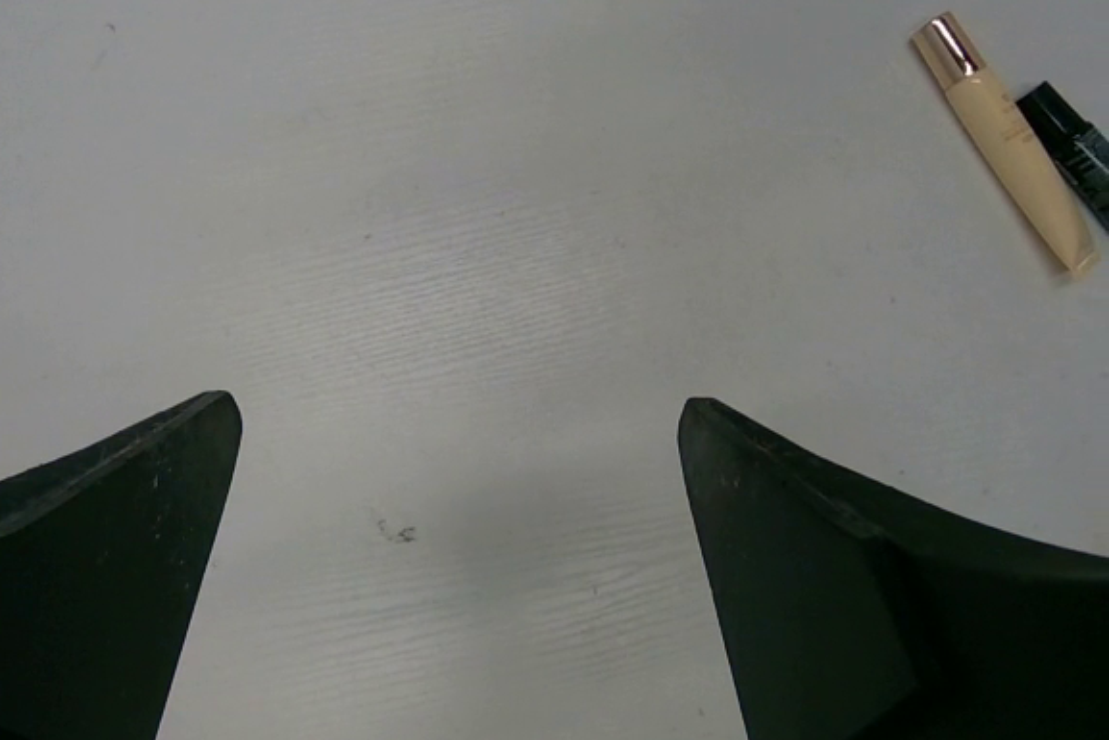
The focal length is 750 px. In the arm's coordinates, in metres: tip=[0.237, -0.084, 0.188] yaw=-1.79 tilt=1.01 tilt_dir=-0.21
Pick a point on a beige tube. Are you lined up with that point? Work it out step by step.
Beige tube: pixel (979, 98)
Where the gripper would land if lowered straight down: (481, 413)
Gap right in the image ≈ 0.209 m
Gap up in the image ≈ 0.133 m
Image right, in the arm's axes = (cos(yaw), sin(yaw)) = (cos(-1.79), sin(-1.79)) = (-0.217, -0.976)
Image up, in the arm's axes = (-sin(yaw), cos(yaw)) = (0.976, -0.217)
Move = gap right * image right + gap up * image up = 0.209 * (-0.217, -0.976) + 0.133 * (0.976, -0.217) = (0.084, -0.233) m
Target = tip + move = (0.237, -0.084) + (0.084, -0.233) = (0.321, -0.317) m
Distance to move = sqrt(0.084^2 + (-0.233)^2) = 0.248 m
Lined up (within 0.02 m)? 0.248 >= 0.02, so no
